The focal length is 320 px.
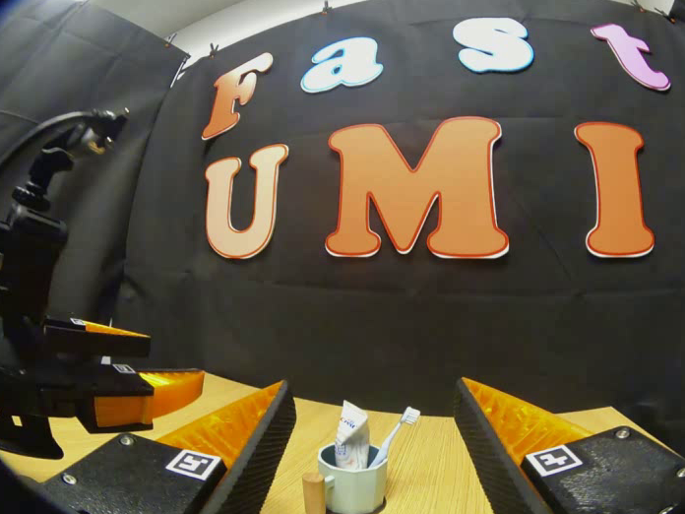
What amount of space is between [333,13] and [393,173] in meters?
0.762

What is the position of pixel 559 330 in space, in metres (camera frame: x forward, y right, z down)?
(0.468, 0.396, 0.158)

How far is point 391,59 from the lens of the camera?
641 millimetres

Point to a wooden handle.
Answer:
(314, 493)

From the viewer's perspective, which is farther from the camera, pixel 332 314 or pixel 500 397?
pixel 332 314

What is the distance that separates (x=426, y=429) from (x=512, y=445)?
1.874 ft

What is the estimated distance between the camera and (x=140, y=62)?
820mm

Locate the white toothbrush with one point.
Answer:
(396, 433)

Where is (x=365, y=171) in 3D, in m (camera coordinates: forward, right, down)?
(0.635, 0.046, -0.201)

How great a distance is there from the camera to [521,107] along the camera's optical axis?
0.496 metres

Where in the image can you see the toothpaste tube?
(352,438)

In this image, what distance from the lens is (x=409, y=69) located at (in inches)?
24.19

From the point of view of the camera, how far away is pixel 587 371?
0.439 metres

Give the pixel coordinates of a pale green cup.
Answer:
(354, 487)

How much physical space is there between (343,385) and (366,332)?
0.166 m

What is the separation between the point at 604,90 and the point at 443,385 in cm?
81.1

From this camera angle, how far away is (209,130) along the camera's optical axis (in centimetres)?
91.6

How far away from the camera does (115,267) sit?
86.3 cm

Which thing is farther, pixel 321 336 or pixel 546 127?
pixel 321 336

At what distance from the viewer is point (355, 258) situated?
64.7cm

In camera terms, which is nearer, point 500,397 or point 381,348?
point 500,397
